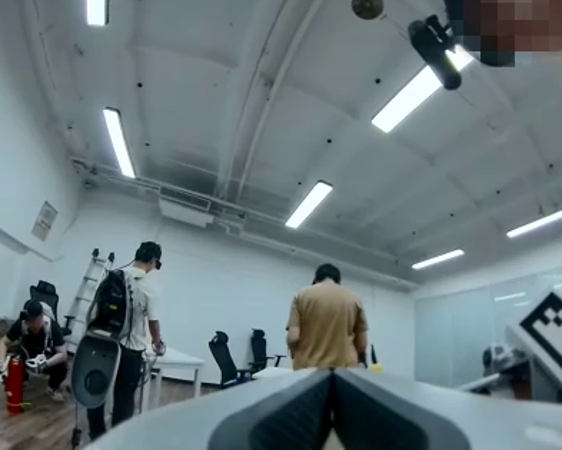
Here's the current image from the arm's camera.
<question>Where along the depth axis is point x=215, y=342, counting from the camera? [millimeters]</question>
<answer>2283 millimeters</answer>
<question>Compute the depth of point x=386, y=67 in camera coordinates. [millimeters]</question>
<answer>1756 millimeters</answer>
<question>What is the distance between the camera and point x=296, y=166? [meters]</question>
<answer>3.192 meters</answer>
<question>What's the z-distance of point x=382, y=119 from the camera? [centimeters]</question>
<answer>154.5 centimeters</answer>
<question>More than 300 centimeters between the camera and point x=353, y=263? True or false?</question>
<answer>true</answer>
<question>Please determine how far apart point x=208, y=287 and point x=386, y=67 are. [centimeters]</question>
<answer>375.9 centimeters</answer>
